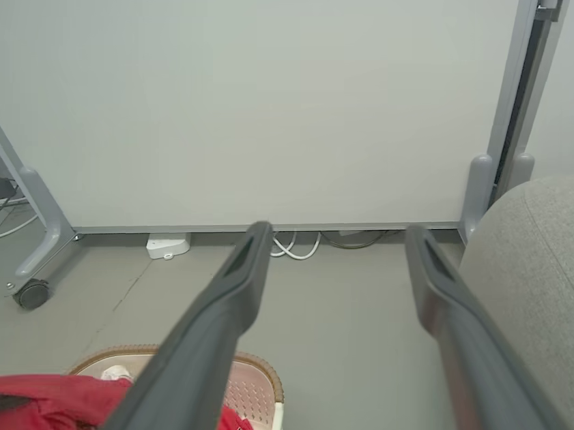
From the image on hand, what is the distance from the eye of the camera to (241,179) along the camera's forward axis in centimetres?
70.7

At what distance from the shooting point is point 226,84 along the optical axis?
0.593m

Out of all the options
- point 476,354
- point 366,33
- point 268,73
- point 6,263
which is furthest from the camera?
point 6,263

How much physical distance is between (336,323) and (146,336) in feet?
1.179

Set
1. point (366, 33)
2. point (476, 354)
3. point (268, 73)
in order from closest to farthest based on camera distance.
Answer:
point (476, 354), point (366, 33), point (268, 73)

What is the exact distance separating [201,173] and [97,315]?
0.360 metres

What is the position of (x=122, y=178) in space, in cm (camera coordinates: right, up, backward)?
(-34.2, 7.6, -75.7)

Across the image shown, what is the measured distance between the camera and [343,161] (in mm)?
640

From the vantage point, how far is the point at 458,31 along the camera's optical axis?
0.471 meters

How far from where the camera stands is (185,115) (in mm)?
642

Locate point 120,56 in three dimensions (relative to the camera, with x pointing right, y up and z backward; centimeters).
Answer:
(-27.7, 26.6, -59.9)

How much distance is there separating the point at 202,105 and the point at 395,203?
418mm

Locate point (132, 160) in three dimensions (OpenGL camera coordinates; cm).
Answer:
(-30.8, 11.0, -72.4)

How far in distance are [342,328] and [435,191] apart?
330mm

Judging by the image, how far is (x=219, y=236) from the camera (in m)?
0.893

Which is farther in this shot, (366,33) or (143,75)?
(143,75)

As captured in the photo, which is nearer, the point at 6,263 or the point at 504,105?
the point at 504,105

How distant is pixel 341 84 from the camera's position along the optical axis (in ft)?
1.819

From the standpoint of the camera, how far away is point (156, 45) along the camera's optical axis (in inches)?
22.70

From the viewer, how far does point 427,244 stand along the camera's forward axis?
8.7 centimetres

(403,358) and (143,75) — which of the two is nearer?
(403,358)

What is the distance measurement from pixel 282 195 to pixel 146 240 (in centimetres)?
42.2

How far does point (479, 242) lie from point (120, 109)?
0.649m
